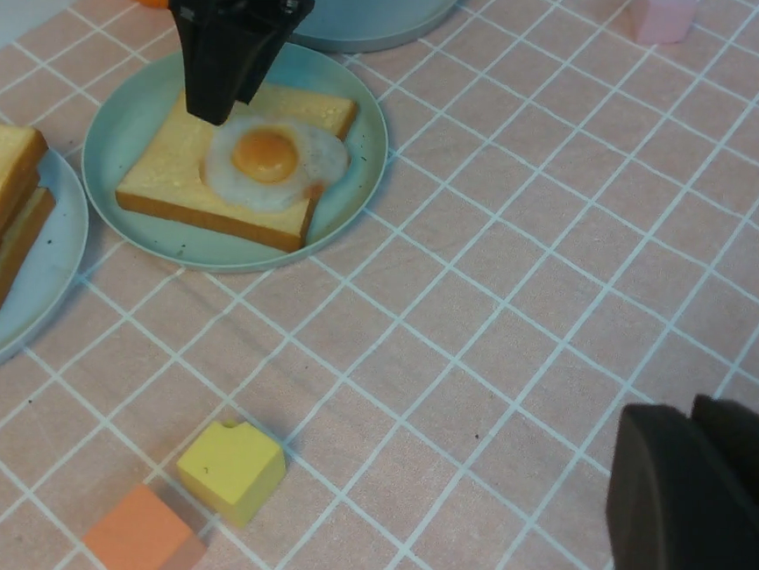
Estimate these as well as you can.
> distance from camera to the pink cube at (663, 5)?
54.9 cm
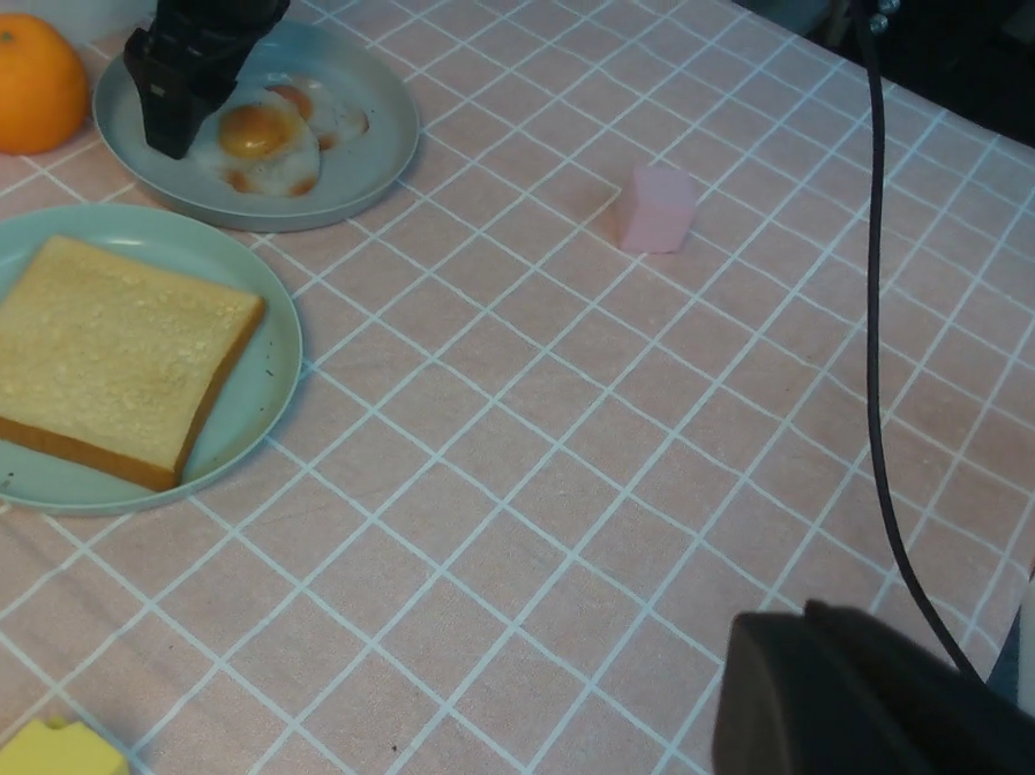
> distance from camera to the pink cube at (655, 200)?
58.3 cm
